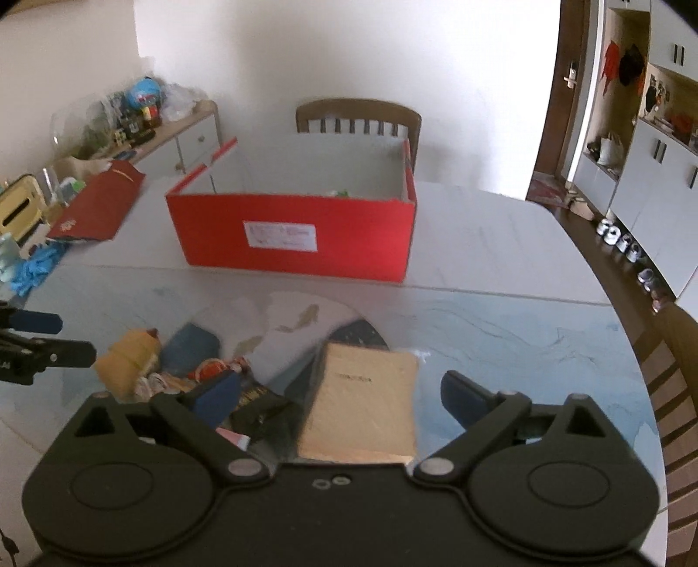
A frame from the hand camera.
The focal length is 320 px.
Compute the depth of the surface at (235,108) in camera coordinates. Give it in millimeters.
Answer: Maybe 1067 mm.
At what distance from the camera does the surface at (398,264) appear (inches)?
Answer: I'd say 13.7 in.
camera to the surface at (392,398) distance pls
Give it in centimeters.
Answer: I'd estimate 22.8 cm.
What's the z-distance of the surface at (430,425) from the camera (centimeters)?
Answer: I'd estimate 24.9 cm.
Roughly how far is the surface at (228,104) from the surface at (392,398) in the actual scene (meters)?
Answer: It's about 1.267 m.
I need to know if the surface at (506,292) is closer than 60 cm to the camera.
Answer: Yes
